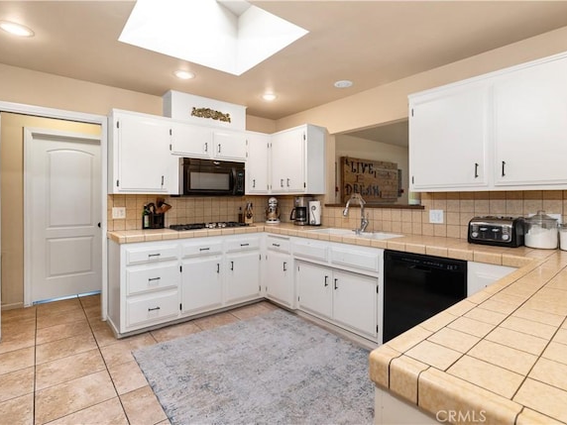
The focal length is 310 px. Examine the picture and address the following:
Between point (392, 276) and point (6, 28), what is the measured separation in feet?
10.4

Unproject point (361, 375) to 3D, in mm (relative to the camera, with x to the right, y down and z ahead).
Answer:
(538, 1126, 2094)

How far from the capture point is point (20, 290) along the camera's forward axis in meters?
3.54

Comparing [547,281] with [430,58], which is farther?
[430,58]

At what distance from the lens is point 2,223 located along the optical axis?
3.39 meters

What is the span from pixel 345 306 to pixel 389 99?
200 cm

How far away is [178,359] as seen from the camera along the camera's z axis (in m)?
2.38

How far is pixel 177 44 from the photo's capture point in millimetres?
2470

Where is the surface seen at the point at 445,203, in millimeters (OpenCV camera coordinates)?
(1384, -76, 2561)

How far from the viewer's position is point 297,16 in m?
1.91

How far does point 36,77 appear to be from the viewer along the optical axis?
9.30 ft

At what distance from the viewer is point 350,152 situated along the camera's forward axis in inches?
170

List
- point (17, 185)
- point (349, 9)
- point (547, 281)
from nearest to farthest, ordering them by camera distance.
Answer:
point (547, 281) < point (349, 9) < point (17, 185)

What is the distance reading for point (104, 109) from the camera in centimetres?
314

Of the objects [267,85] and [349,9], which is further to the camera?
[267,85]

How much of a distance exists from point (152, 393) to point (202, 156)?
228cm

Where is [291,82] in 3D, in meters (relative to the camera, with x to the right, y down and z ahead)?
(0.09, -1.27, 2.99)

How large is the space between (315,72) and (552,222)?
2.12 meters

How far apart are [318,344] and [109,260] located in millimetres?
2175

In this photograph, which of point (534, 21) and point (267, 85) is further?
point (267, 85)

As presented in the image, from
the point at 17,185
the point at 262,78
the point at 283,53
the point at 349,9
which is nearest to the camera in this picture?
the point at 349,9

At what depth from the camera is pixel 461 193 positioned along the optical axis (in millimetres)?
2462

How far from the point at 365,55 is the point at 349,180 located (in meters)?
1.98
